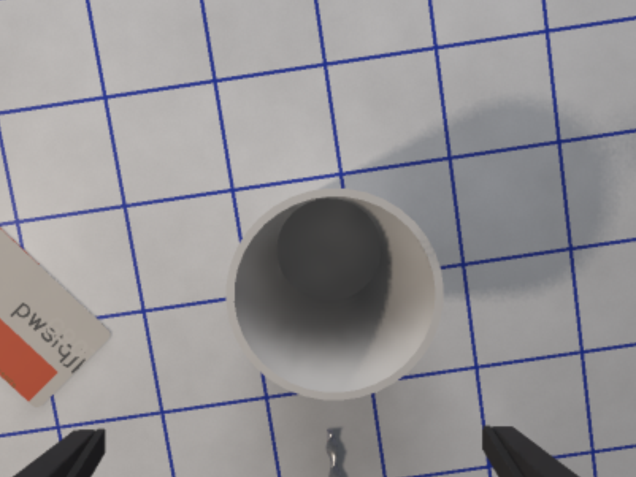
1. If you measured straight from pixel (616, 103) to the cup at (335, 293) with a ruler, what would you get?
~0.159 m.
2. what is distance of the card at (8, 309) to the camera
~0.344 m.
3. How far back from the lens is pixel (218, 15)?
~0.318 m.
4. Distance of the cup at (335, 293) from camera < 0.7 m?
Yes.
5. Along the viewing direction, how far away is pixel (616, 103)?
~0.329 m.
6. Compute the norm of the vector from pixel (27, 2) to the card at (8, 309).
~0.146 m.
